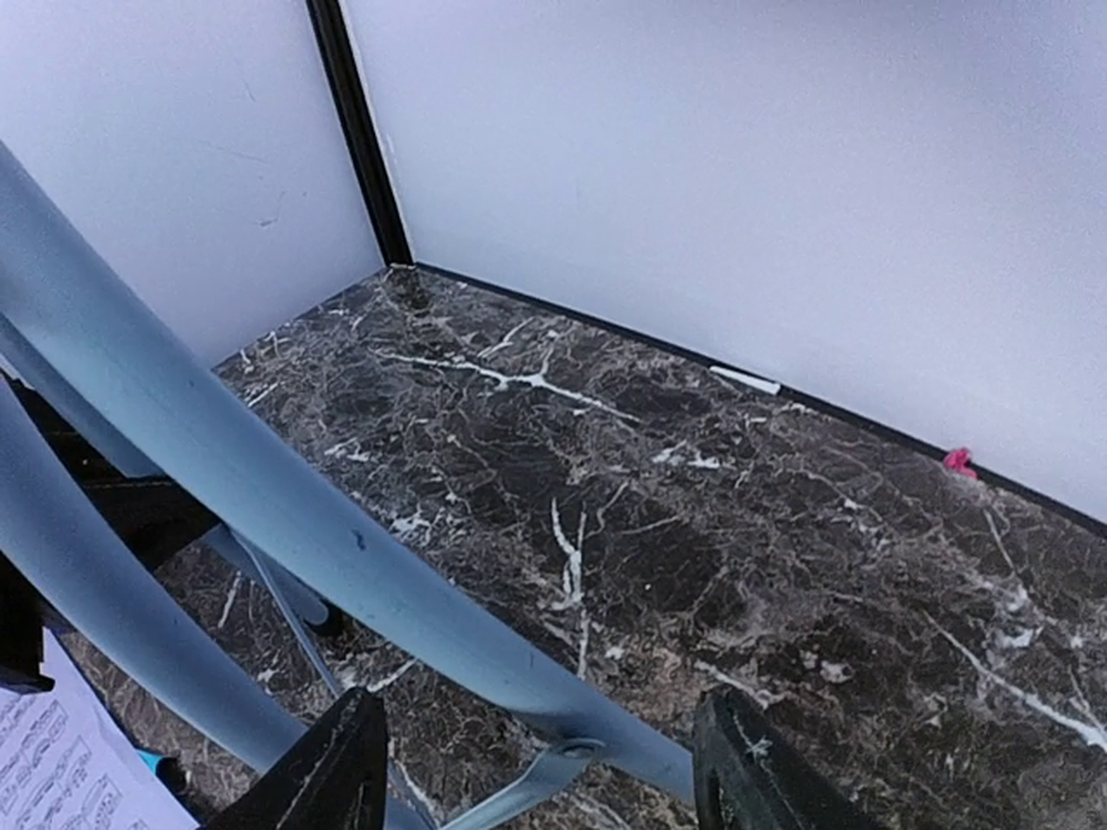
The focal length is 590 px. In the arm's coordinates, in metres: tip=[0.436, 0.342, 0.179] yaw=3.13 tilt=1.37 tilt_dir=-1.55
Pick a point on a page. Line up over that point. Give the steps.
Page: pixel (71, 770)
Spot straight below the gripper: (561, 768)
Gap right in the image ≈ -0.316 m
Gap up in the image ≈ 0.016 m
Image right, in the arm's axes = (cos(yaw), sin(yaw)) = (cos(3.13), sin(3.13)) = (-1.000, 0.012)
Image up, in the arm's axes = (-sin(yaw), cos(yaw)) = (-0.012, -1.000)
Move = gap right × image right + gap up × image up = -0.316 × (-1.000, 0.012) + 0.016 × (-0.012, -1.000) = (0.316, -0.020) m
Goal = tip + move = (0.436, 0.342) + (0.316, -0.020) = (0.752, 0.322) m
Length of the move = √(0.316² + (-0.020)²) = 0.317 m
Lined up before the move (within 0.02 m)? 0.317 ≥ 0.02, so no
